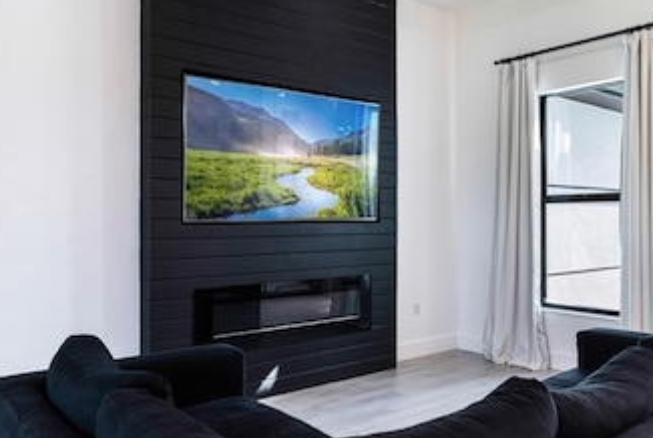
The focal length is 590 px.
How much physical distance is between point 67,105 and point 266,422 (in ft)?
7.71

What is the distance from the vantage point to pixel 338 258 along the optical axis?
4649 mm

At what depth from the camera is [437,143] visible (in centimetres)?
554

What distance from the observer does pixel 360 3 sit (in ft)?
15.7

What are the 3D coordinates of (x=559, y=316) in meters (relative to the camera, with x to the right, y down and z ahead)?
(1.97, 0.82, 4.83)

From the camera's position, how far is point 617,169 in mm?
4597

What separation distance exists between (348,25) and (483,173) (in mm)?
1841

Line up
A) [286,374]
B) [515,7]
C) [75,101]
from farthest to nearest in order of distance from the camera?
[515,7] > [286,374] > [75,101]

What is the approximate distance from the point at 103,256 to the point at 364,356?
2.16 meters

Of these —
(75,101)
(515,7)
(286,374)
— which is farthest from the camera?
(515,7)

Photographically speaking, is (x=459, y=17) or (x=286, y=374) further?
(x=459, y=17)

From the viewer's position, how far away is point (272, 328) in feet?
14.1

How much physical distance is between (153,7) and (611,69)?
10.9 feet

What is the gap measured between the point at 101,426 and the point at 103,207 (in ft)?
8.09

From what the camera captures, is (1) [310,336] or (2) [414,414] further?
(1) [310,336]

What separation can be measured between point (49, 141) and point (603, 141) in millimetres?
4073

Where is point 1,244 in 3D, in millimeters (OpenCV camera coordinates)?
(-1785, 138, 3430)

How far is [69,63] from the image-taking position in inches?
143

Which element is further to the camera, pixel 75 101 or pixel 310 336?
pixel 310 336

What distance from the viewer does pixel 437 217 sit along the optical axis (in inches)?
218

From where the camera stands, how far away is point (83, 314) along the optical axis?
3670 millimetres

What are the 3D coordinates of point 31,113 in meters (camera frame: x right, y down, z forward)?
(-1.67, -0.60, 3.52)

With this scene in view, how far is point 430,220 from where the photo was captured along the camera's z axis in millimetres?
5485
